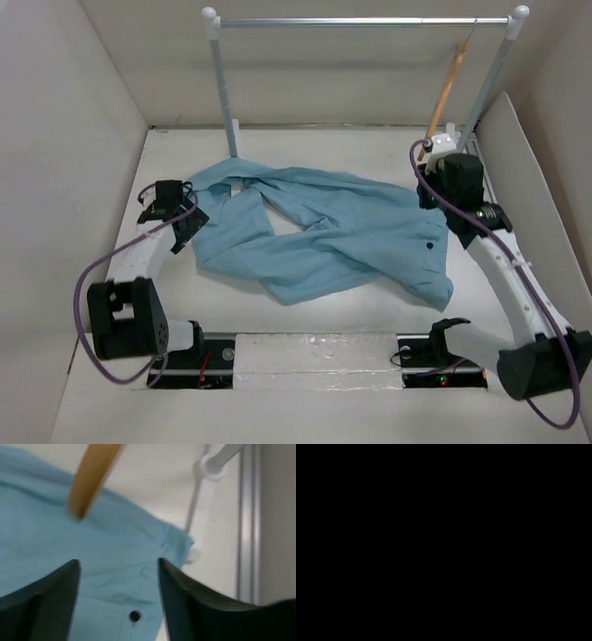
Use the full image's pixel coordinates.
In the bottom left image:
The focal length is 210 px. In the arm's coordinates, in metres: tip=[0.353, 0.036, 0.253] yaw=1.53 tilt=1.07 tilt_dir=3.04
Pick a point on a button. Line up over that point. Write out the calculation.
Button: pixel (135, 616)
Spot straight below the gripper: (108, 571)
Offset right in the image ~ 0.048 m
Offset up in the image ~ -0.076 m
Image right, in the arm's axes = (cos(yaw), sin(yaw)) = (cos(1.53), sin(1.53)) = (0.041, 0.999)
Image up, in the arm's axes = (-sin(yaw), cos(yaw)) = (-0.999, 0.041)
Move = offset right * image right + offset up * image up = 0.048 * (0.041, 0.999) + (-0.076) * (-0.999, 0.041) = (0.078, 0.045) m
New position = tip + move = (0.353, 0.036) + (0.078, 0.045) = (0.431, 0.081) m
Length of the move = sqrt(0.078**2 + 0.045**2) = 0.090 m
Lined up before moving (within 0.02 m)? 0.090 >= 0.02, so no
